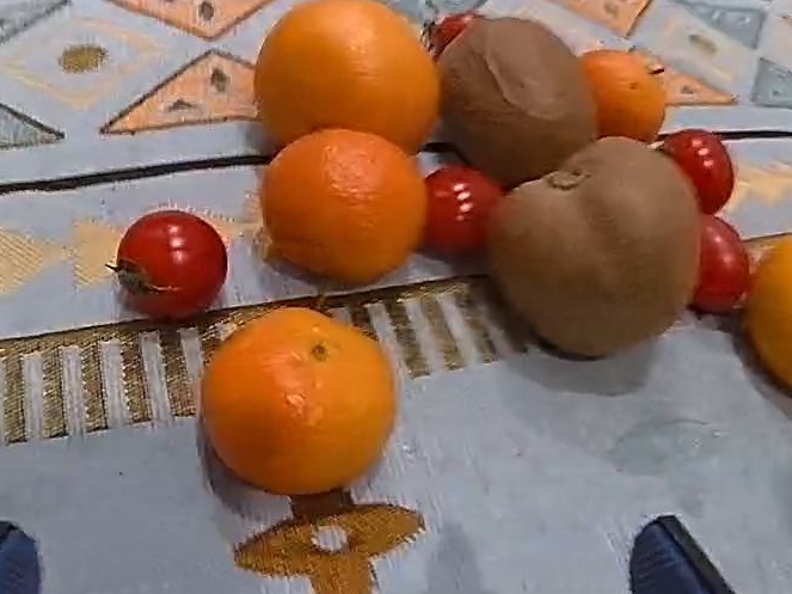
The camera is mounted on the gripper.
[request] If the brown kiwi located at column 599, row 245 were knocked directly away from the small red tomato located at column 173, row 262, would it slide toward the right or left edge of the picture?
[reply] right
[request] A slot cut to match the width of the small red tomato located at column 173, row 262 is used for the brown kiwi. Is the slot too wide or too narrow for it?
[reply] too narrow
[request] Compared with the small red tomato located at column 173, row 262, is the brown kiwi the object that calls for a wider grip from the robot hand?
[reply] yes
[request] Should I advise someone starting from the brown kiwi to search to the right in the image for the larger orange located at column 339, row 62?
[reply] no
[request] Looking from the bottom of the picture upward, is the small red tomato located at column 173, row 262 seen later than the larger orange located at column 339, row 62?
[reply] no
[request] Tap the small red tomato located at column 173, row 262 on its side farthest from the larger orange located at column 339, row 62. Does it scoot left or right as the camera sees it?
[reply] right
